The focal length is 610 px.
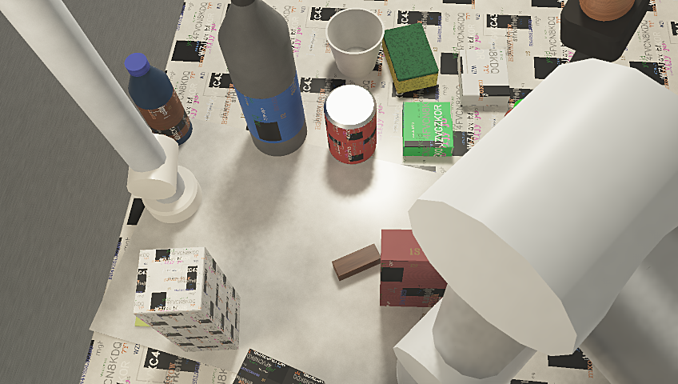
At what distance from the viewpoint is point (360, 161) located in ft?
3.023

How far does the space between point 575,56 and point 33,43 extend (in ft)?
1.672

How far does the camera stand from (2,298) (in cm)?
166.6

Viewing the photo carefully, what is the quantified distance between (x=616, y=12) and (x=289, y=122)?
475 millimetres

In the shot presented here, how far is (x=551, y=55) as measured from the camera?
1.003m

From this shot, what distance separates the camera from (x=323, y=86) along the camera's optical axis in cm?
100.0

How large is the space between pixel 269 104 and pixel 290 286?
9.96 inches

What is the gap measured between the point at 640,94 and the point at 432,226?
119mm

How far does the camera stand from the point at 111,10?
82.76 inches

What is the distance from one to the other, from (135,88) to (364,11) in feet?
1.223

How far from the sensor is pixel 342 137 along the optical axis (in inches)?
33.76

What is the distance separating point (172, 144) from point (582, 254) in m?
0.656

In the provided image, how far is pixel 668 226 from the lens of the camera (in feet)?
0.964

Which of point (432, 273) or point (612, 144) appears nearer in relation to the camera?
point (612, 144)

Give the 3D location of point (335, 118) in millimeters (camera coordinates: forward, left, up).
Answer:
(838, 5, 100)

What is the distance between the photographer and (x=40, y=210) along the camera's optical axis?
5.833 ft

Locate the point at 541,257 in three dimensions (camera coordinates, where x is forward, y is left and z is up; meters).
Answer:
(0.264, -0.088, -0.028)

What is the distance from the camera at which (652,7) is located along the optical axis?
1036mm

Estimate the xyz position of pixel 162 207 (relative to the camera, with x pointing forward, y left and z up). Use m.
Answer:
(0.876, 0.253, -0.022)

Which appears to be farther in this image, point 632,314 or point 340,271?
point 340,271

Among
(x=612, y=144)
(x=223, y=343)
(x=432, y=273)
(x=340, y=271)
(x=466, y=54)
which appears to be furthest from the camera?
(x=466, y=54)

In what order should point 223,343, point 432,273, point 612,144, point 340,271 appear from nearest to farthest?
1. point 612,144
2. point 432,273
3. point 223,343
4. point 340,271
